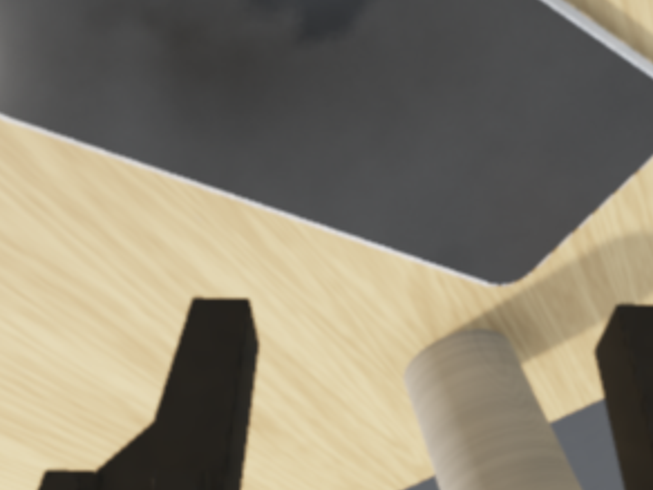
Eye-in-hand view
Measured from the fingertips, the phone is 6.6 centimeters away.
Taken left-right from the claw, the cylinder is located 3.3 centimeters right.
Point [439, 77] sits 6.5 centimeters from the gripper's fingertips.
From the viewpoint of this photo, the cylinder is 20.5 centimeters away.
